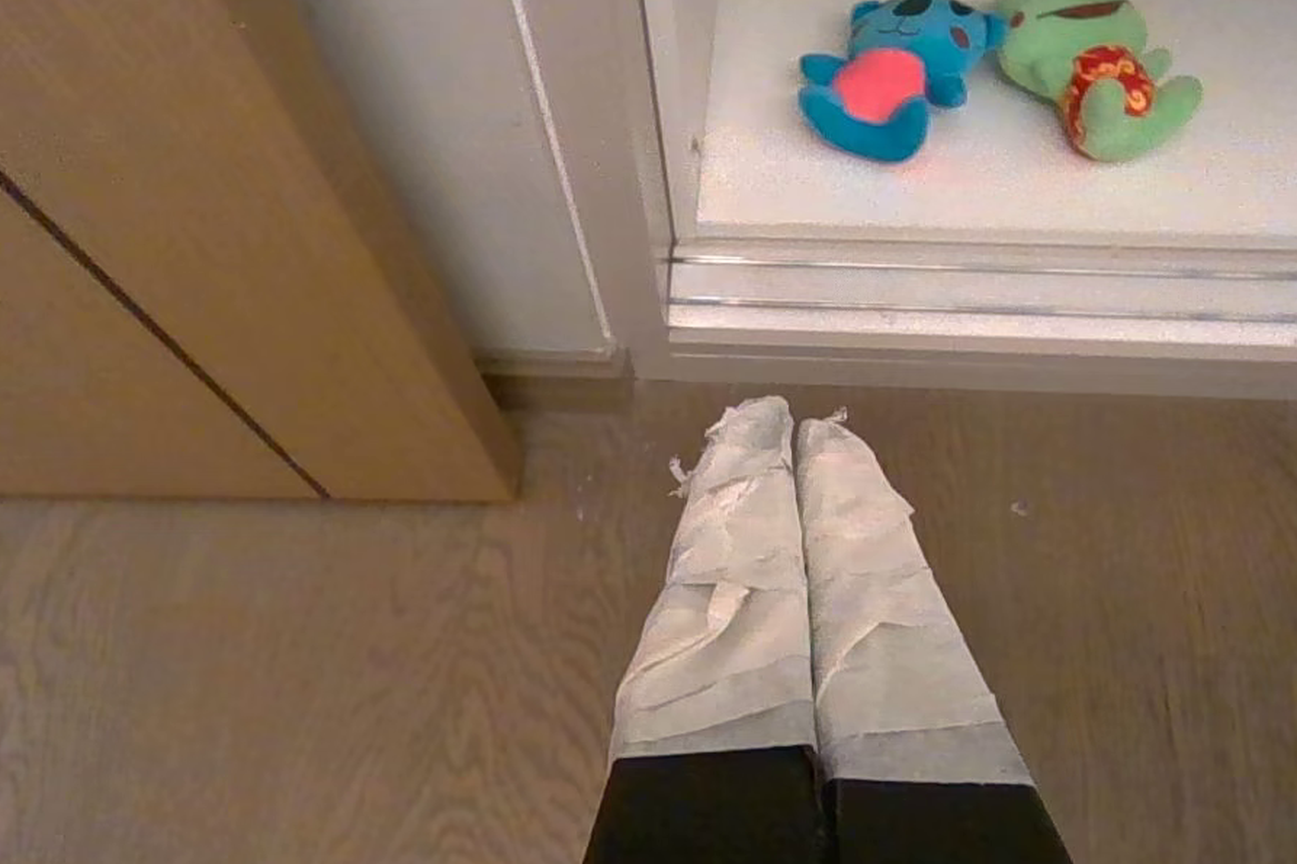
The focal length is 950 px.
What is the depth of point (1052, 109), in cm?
85.5
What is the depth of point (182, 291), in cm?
52.0
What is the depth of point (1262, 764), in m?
0.690
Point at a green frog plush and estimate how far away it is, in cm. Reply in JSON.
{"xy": [1076, 58], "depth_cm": 79.2}
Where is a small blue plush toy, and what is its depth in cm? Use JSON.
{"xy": [921, 37], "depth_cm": 79.2}
